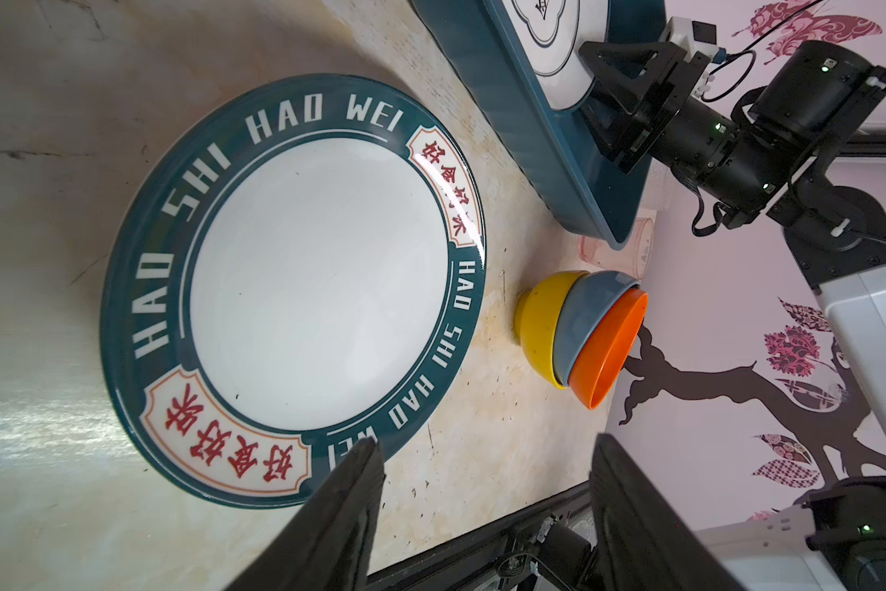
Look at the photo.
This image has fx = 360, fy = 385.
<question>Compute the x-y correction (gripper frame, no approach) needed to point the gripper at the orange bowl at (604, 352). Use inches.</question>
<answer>Go 4.0 inches right and 4.2 inches down.</answer>
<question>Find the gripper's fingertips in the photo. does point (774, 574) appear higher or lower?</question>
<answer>Point (774, 574) is lower in the photo.</answer>
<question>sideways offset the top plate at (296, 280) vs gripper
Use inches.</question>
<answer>My estimate is 3.5 inches left.</answer>
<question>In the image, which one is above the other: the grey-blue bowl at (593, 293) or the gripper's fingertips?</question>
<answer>In the image, the grey-blue bowl at (593, 293) is above the gripper's fingertips.</answer>
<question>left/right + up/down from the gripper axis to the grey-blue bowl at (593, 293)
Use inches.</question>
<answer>Move 4.0 inches right and 3.2 inches down.</answer>
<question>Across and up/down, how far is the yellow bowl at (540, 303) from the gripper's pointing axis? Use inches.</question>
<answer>Go 2.3 inches right and 4.0 inches down.</answer>
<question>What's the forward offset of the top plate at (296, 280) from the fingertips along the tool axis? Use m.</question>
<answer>The top plate at (296, 280) is 0.094 meters ahead.</answer>
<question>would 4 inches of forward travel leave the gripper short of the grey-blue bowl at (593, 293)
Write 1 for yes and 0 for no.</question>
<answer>1</answer>
